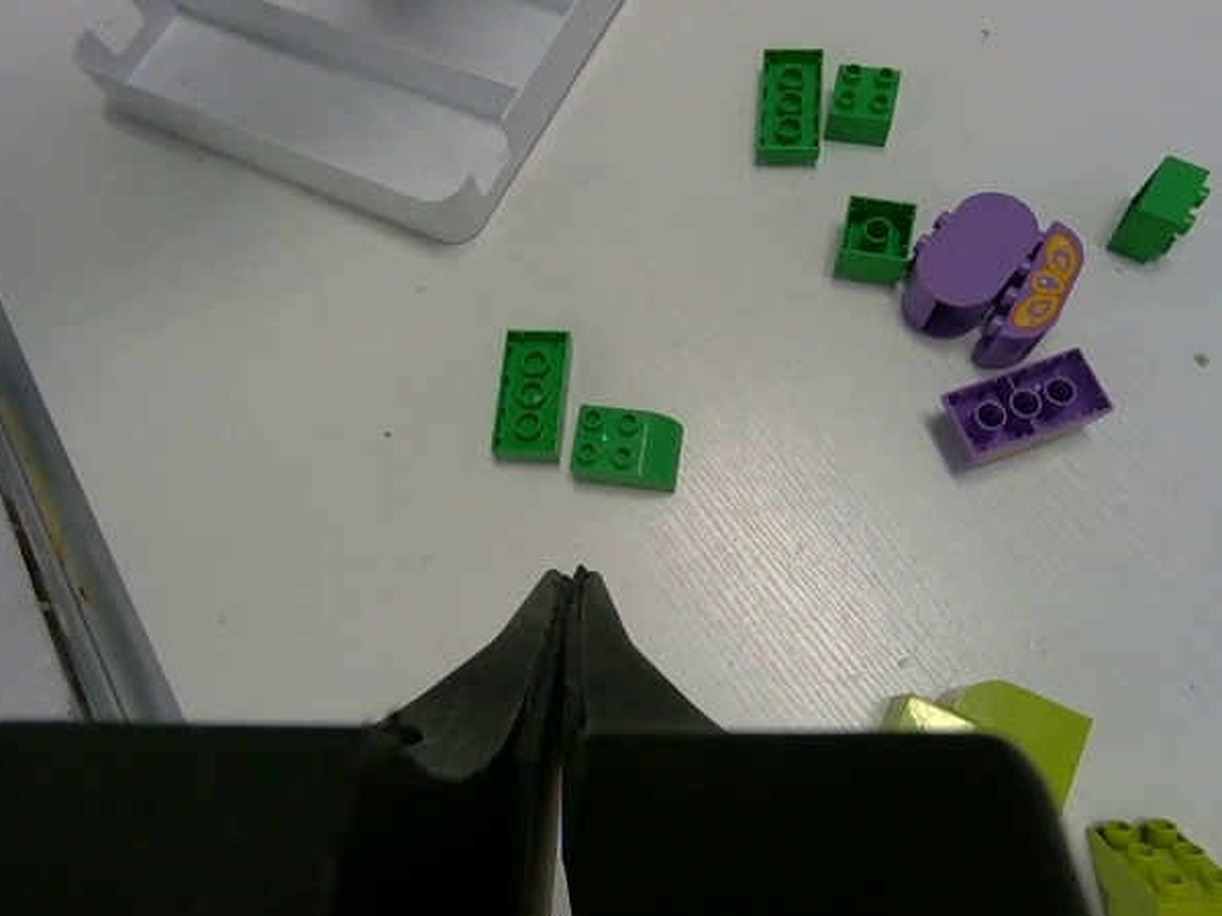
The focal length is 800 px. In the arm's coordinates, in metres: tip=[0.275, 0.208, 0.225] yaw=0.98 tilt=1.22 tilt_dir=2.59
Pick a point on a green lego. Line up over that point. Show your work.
Green lego: at (627, 447)
Where the gripper would land: (641, 697)
Error right in the image ≈ -0.004 m
Error up in the image ≈ 0.106 m
Image right, in the arm's axes = (cos(yaw), sin(yaw)) = (cos(0.98), sin(0.98)) = (0.557, 0.830)
Image up, in the arm's axes = (-sin(yaw), cos(yaw)) = (-0.830, 0.557)
Move = error right × image right + error up × image up = -0.004 × (0.557, 0.830) + 0.106 × (-0.830, 0.557) = (-0.090, 0.056) m
New position = tip + move = (0.275, 0.208) + (-0.090, 0.056) = (0.185, 0.264) m
Length of the move = √((-0.090)² + 0.056²) = 0.106 m
Lined up to begin with (within 0.02 m)? 0.106 ≥ 0.02, so no
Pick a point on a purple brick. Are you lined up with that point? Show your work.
Purple brick: at (1039, 402)
Where the gripper would land: (641, 697)
Error right in the image ≈ 0.174 m
Error up in the image ≈ 0.119 m
Image right, in the arm's axes = (cos(yaw), sin(yaw)) = (cos(0.98), sin(0.98)) = (0.557, 0.830)
Image up, in the arm's axes = (-sin(yaw), cos(yaw)) = (-0.830, 0.557)
Move = error right × image right + error up × image up = 0.174 × (0.557, 0.830) + 0.119 × (-0.830, 0.557) = (-0.002, 0.211) m
New position = tip + move = (0.275, 0.208) + (-0.002, 0.211) = (0.273, 0.419) m
Length of the move = √((-0.002)² + 0.211²) = 0.211 m
Lined up (within 0.02 m)? 0.211 ≥ 0.02, so no
